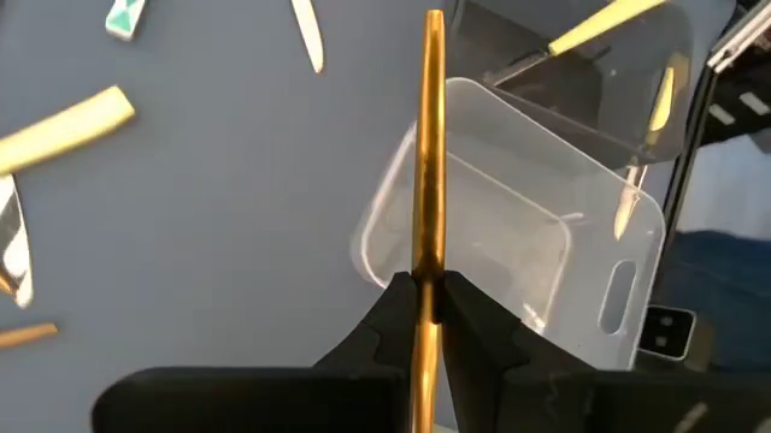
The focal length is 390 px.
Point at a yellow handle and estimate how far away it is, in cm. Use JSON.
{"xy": [92, 118], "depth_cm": 23.4}
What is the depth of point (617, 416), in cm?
3.6
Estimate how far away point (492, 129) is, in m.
0.296
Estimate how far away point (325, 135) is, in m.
0.291
